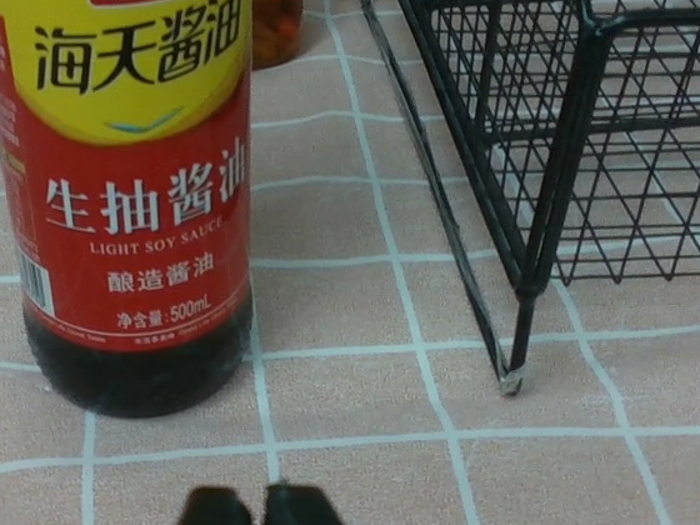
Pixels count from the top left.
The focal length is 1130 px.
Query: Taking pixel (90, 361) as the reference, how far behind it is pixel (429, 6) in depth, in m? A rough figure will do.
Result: 0.12
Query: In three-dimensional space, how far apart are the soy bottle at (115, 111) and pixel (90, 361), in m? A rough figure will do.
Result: 0.08
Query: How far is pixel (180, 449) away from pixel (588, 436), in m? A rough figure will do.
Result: 0.11
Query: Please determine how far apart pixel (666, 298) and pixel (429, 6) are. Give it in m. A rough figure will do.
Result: 0.13
